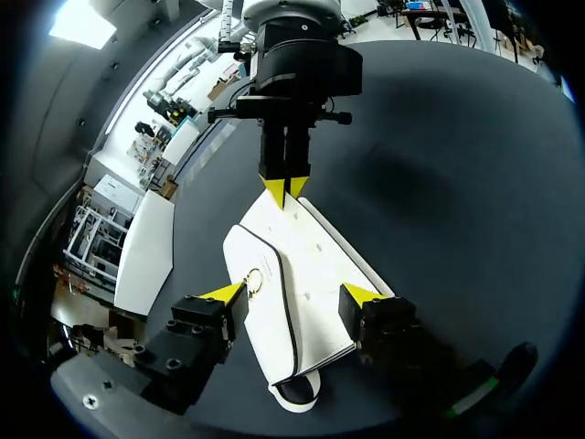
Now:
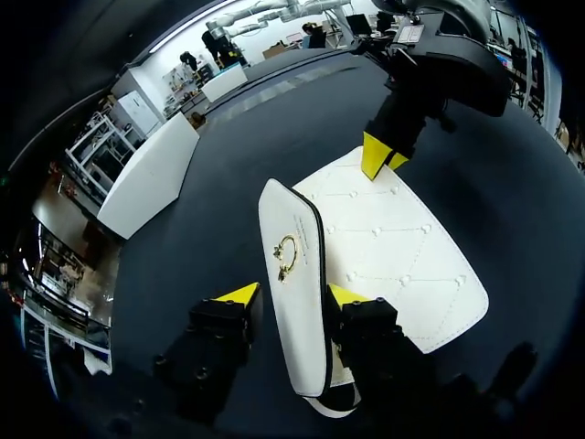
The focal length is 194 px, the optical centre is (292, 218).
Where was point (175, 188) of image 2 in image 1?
[168, 259]
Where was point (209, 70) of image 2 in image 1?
[166, 131]
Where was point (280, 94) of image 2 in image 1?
[225, 140]
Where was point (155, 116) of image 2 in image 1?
[134, 192]
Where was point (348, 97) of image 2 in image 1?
hidden
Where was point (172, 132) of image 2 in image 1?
[149, 208]
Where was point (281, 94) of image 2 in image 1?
[226, 139]
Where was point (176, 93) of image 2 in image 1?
[145, 163]
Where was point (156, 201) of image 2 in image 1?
[158, 275]
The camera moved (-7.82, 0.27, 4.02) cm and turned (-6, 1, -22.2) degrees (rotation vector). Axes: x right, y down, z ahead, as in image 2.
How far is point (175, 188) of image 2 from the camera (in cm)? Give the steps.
In image 1: (168, 259)
Lens distortion: too large to triangulate
Estimated depth ≈ 43.9 cm
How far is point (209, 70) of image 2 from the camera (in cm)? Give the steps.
In image 1: (166, 131)
Lens distortion: too large to triangulate
Estimated depth ≈ 370.7 cm
